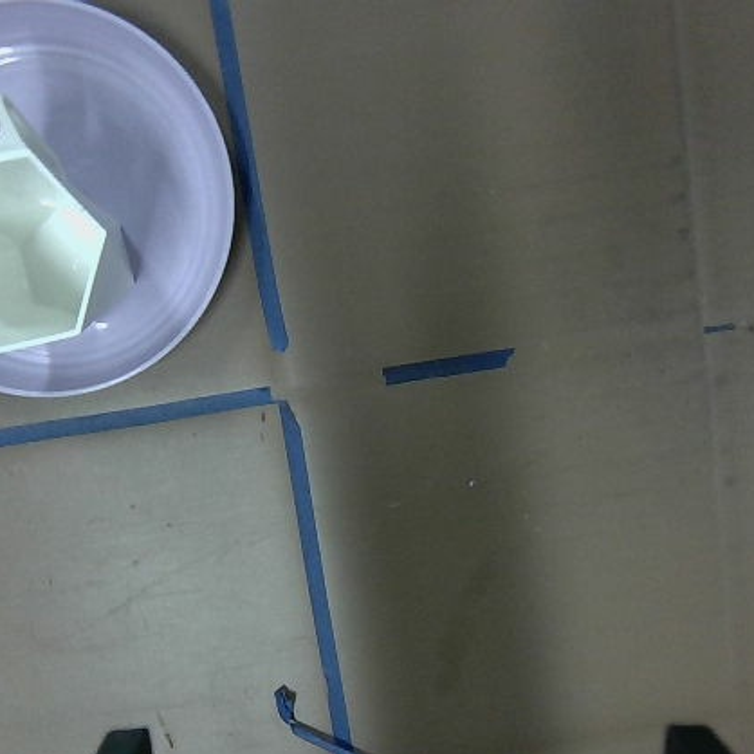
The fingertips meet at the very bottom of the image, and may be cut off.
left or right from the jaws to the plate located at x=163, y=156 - left
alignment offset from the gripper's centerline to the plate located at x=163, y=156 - 11.0 centimetres left and 17.5 centimetres up
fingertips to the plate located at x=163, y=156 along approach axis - 30.0 centimetres
